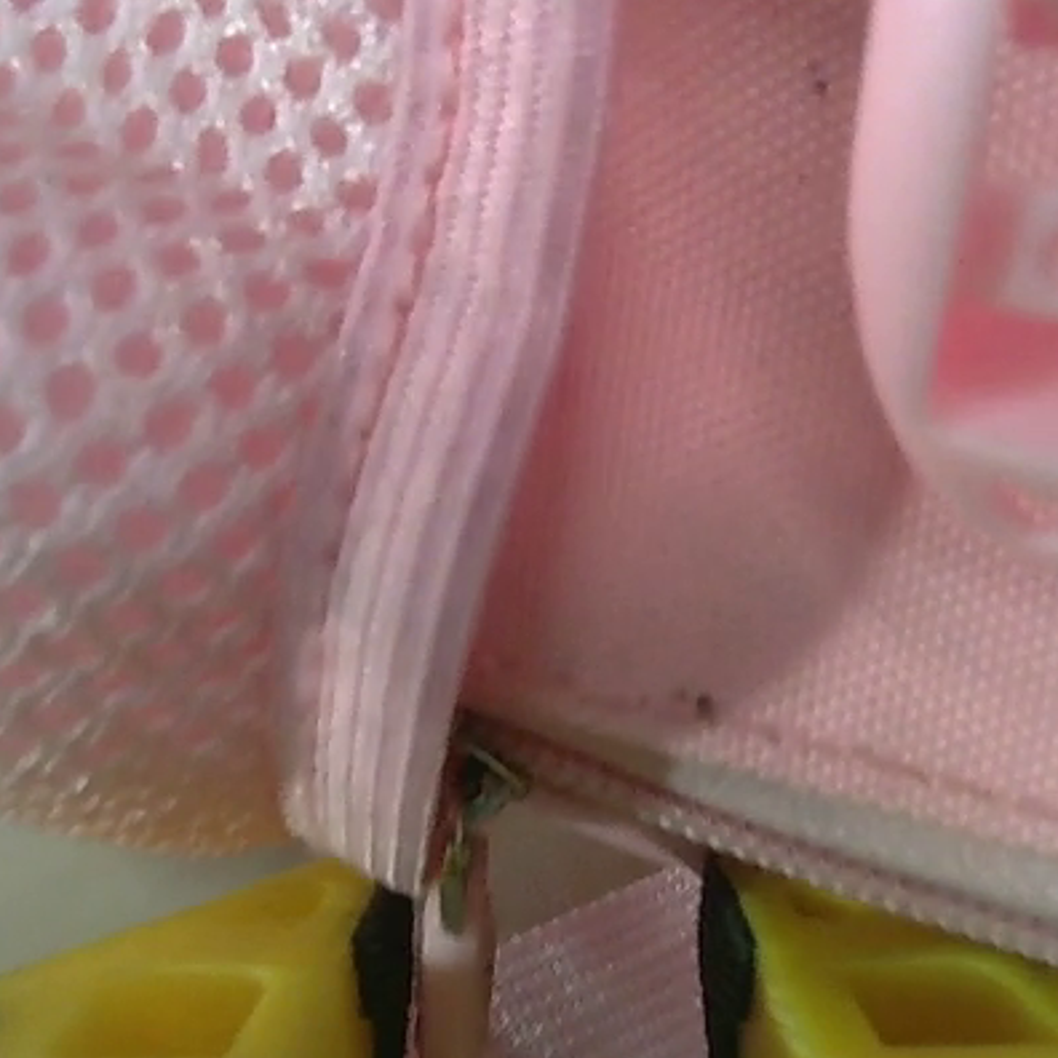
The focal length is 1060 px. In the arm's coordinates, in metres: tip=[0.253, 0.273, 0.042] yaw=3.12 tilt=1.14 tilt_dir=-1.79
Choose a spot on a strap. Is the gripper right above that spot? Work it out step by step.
Strap: pixel (567, 1000)
Going straight down, the gripper lands at: (560, 902)
Error right in the image ≈ 0.015 m
Error up in the image ≈ -0.001 m
Image right, in the arm's axes = (cos(yaw), sin(yaw)) = (cos(3.12), sin(3.12)) = (-1.000, 0.022)
Image up, in the arm's axes = (-sin(yaw), cos(yaw)) = (-0.022, -1.000)
Move = error right × image right + error up × image up = 0.015 × (-1.000, 0.022) + (-0.001) × (-0.022, -1.000) = (-0.015, 0.001) m
New position = tip + move = (0.253, 0.273) + (-0.015, 0.001) = (0.238, 0.274) m
Length of the move = √((-0.015)² + 0.001²) = 0.015 m
Lined up (within 0.02 m)? 0.015 < 0.02, so yes
